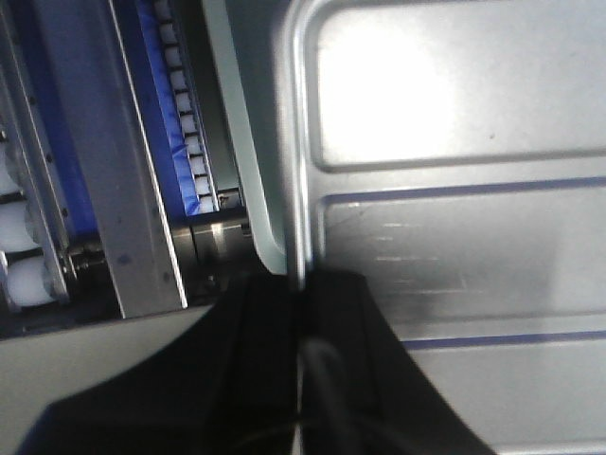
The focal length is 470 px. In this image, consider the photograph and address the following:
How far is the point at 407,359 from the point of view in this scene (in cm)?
7.9

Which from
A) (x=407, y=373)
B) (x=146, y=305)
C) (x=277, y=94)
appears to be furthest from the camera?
(x=146, y=305)

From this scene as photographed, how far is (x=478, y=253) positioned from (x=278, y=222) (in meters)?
0.12

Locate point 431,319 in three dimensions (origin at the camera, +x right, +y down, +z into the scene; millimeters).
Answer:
(41, 33, 138)

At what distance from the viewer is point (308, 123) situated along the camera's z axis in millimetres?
113

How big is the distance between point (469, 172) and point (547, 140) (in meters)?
0.02

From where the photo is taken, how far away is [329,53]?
108 millimetres

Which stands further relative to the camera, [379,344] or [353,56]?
[353,56]

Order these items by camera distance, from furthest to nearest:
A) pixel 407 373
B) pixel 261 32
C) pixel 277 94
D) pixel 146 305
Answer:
pixel 146 305
pixel 261 32
pixel 277 94
pixel 407 373

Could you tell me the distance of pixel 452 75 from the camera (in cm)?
11.2

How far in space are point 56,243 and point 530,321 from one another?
0.26 metres

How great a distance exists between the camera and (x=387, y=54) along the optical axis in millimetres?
109

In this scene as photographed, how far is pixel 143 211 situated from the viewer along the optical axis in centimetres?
26.0

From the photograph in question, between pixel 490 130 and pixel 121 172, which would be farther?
pixel 121 172

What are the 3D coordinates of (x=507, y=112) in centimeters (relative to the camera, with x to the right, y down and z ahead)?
(5.3, -2.3, 11.5)

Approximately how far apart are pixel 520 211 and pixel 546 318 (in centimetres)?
3.7

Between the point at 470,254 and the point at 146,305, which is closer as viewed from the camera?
the point at 470,254

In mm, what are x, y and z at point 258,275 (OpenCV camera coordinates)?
(-8, 16, 109)

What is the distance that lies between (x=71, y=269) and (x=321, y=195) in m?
0.22

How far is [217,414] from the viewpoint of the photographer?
0.207 feet

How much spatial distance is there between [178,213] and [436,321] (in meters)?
0.18

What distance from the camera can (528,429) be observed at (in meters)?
0.15

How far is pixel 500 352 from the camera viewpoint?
0.14m
